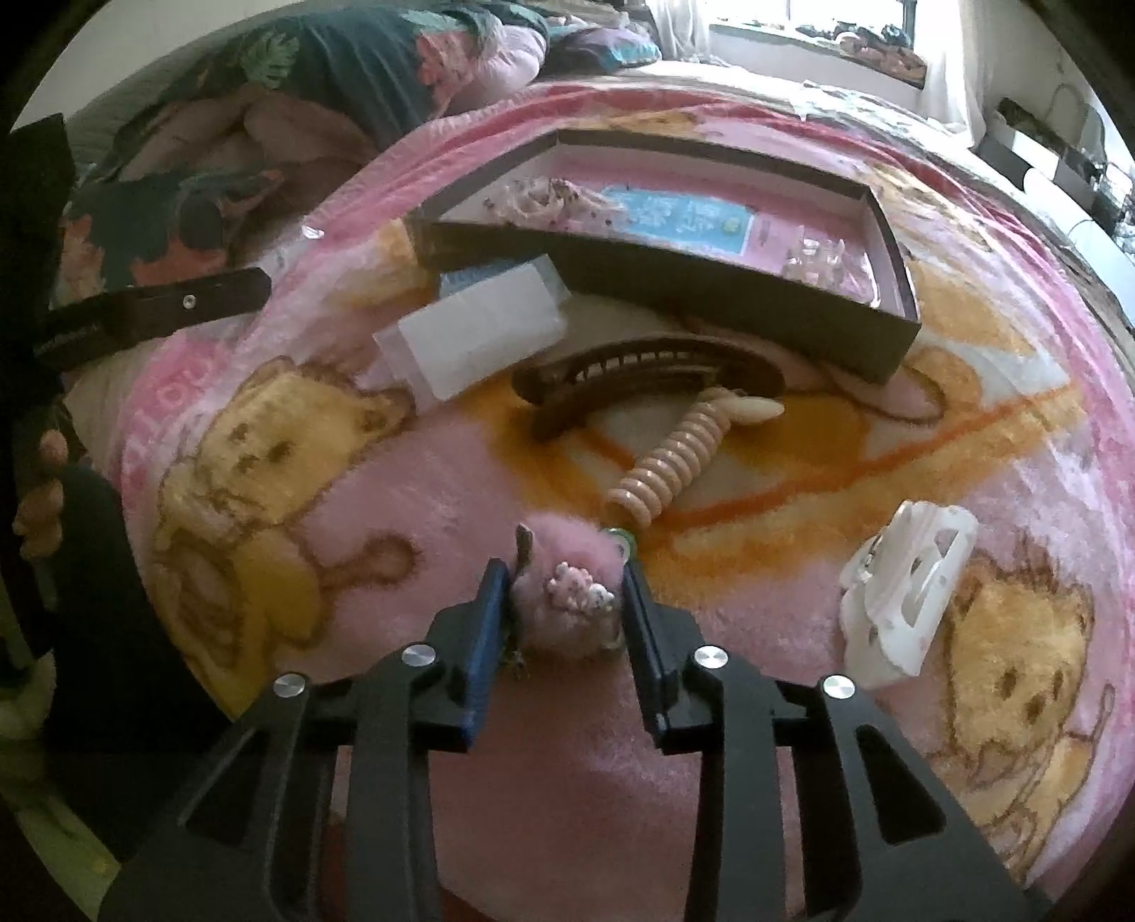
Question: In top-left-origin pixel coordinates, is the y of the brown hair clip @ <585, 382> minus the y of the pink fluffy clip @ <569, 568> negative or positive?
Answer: negative

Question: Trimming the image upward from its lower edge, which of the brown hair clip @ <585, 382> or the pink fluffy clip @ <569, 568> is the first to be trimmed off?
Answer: the pink fluffy clip

